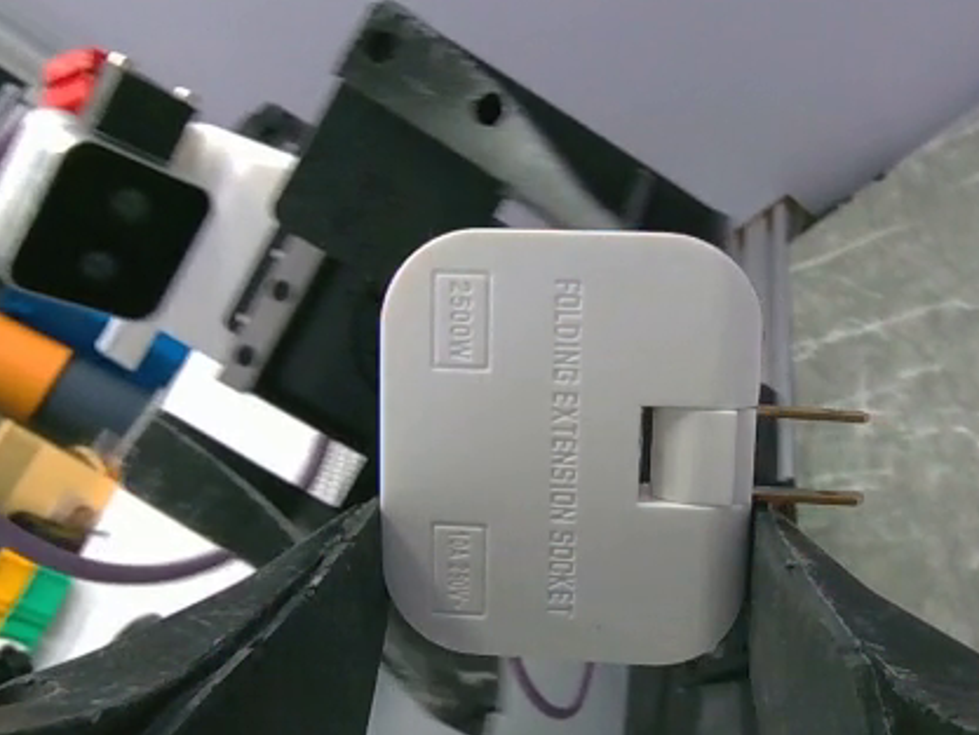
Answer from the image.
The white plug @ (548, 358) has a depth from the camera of 13.4 centimeters.
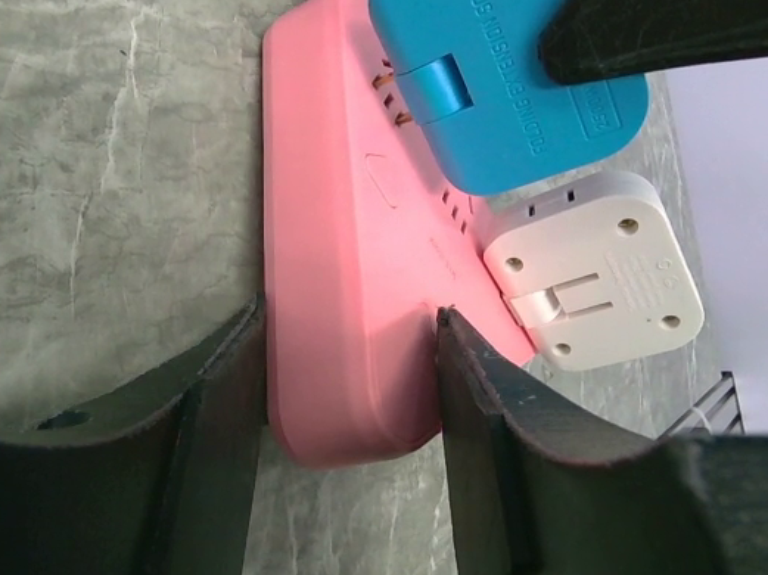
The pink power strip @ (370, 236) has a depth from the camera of 13.7 centimeters.
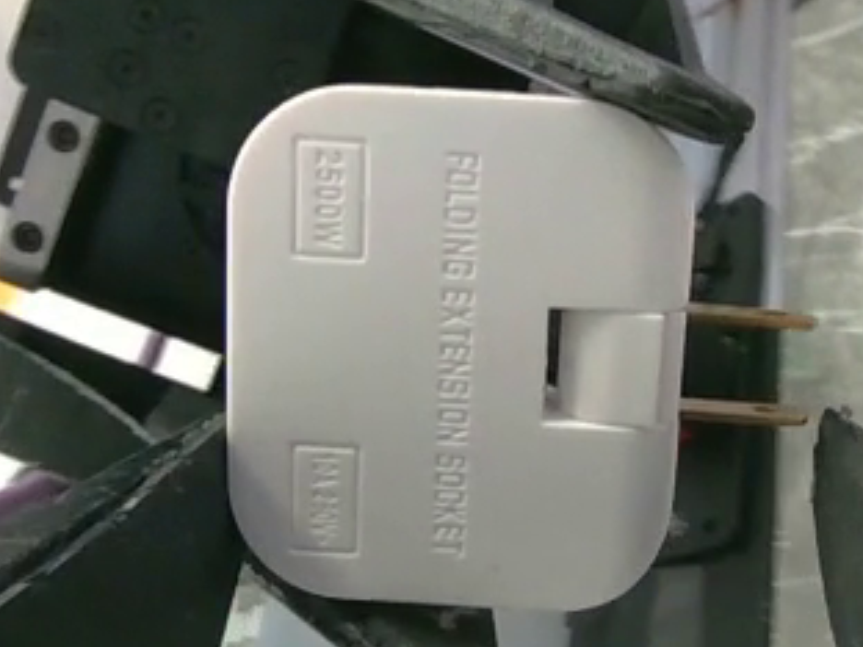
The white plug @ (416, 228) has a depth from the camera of 12.8 centimeters.
